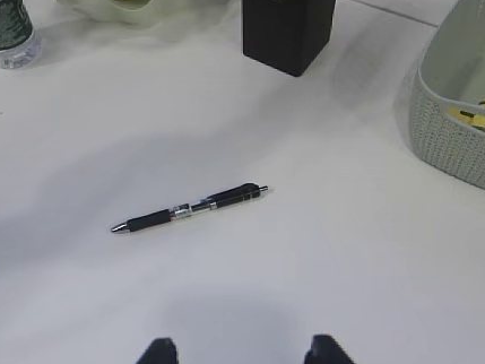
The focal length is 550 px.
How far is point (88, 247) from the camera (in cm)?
49.2
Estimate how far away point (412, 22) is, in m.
0.638
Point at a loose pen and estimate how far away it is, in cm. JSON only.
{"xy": [189, 208], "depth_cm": 50.3}
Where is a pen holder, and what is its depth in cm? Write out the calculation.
Position in the image: (289, 25)
Edge pixels: (242, 31), (330, 31)
Apparent span = 330 − 242 = 88 px
Physical span ≈ 9.6 cm
Distance = focal length × physical span ÷ apparent span = 550 × 9.6 ÷ 88 = 60.0 cm
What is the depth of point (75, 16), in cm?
66.0
